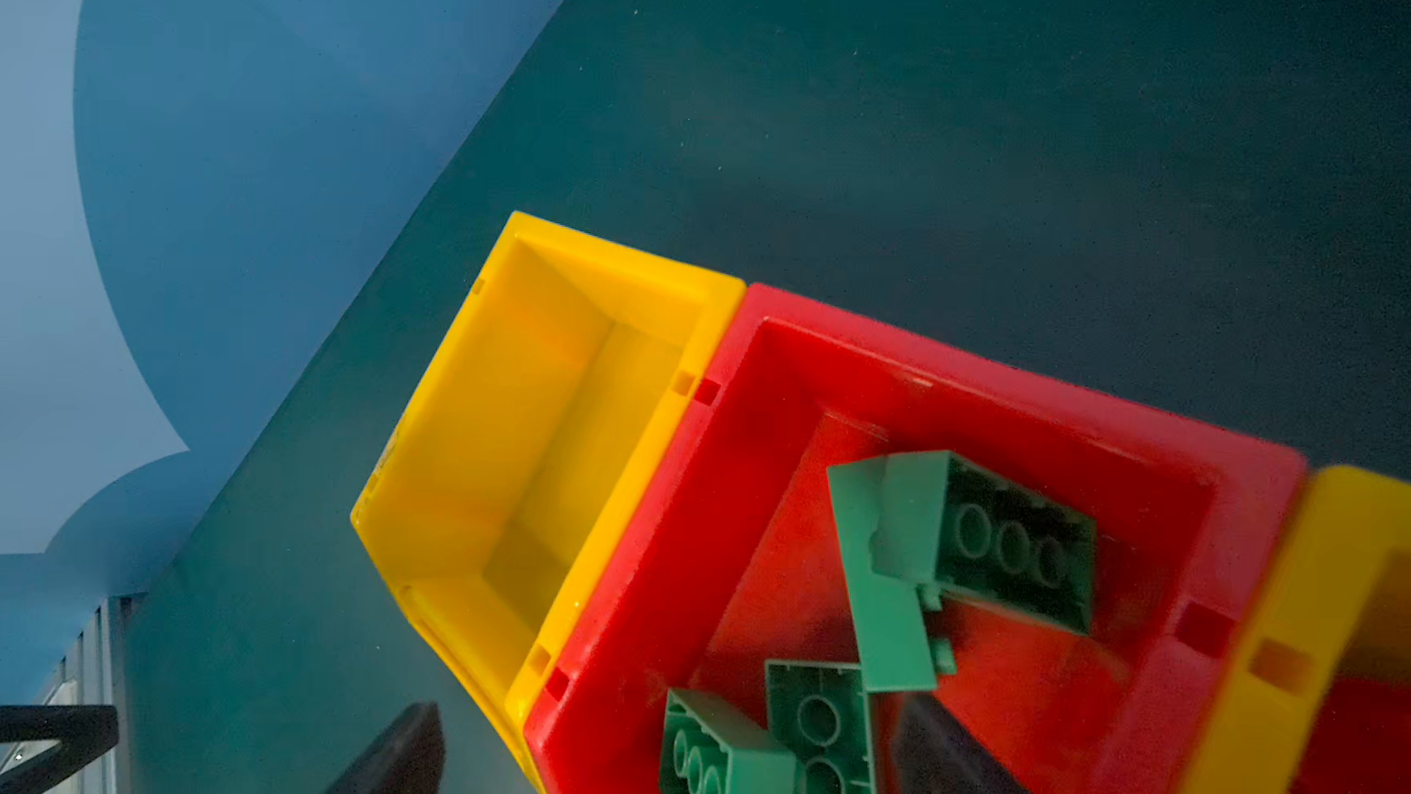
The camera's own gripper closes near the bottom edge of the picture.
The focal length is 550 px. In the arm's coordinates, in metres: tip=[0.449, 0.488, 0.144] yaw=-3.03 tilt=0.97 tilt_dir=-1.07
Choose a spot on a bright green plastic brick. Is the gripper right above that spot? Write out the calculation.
Bright green plastic brick: pixel (728, 772)
Spot straight below the gripper: (783, 710)
Offset right in the image ≈ -0.011 m
Offset up in the image ≈ -0.014 m
Image right, in the arm's axes = (cos(yaw), sin(yaw)) = (cos(-3.03), sin(-3.03)) = (-0.994, -0.111)
Image up, in the arm's axes = (-sin(yaw), cos(yaw)) = (0.111, -0.994)
Move = offset right × image right + offset up × image up = -0.011 × (-0.994, -0.111) + (-0.014) × (0.111, -0.994) = (0.009, 0.015) m
Target = tip + move = (0.449, 0.488) + (0.009, 0.015) = (0.458, 0.503) m
Length of the move = √(0.009² + 0.015²) = 0.017 m
Lined up (within 0.02 m)? 0.017 < 0.02, so yes
